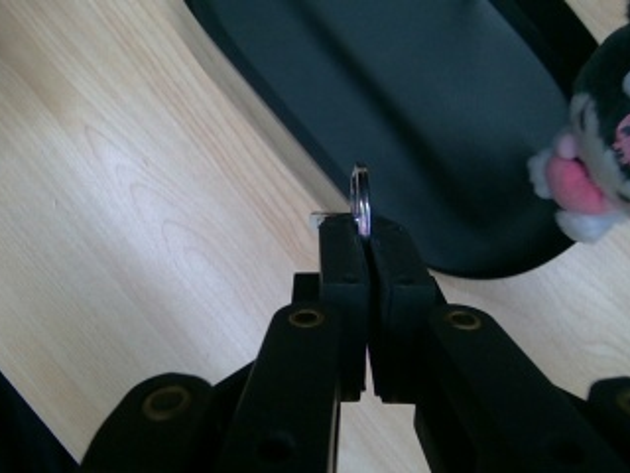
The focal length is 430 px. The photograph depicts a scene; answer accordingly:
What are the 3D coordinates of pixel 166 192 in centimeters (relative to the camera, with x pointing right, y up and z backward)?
(-9.0, 2.7, -26.1)

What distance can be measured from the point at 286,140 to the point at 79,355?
0.596ft

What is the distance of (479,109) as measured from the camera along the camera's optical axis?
25.1 centimetres

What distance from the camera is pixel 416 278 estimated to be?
78mm

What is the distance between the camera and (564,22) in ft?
0.80

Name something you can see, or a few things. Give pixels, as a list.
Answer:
- thin metal key ring [361, 203]

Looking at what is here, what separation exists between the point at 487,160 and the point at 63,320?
0.27 metres

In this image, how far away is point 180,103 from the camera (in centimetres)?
26.0

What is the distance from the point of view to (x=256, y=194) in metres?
0.26

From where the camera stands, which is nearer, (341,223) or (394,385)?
(394,385)

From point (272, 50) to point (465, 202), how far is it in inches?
5.77

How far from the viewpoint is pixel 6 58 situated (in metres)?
0.27

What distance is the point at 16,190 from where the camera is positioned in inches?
10.43

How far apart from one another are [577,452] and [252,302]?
223mm

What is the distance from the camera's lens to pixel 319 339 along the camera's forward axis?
2.62 inches

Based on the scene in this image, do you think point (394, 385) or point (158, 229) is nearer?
point (394, 385)

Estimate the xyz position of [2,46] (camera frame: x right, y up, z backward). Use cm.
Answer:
(-19.1, 11.7, -26.5)

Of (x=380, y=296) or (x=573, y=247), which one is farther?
(x=573, y=247)
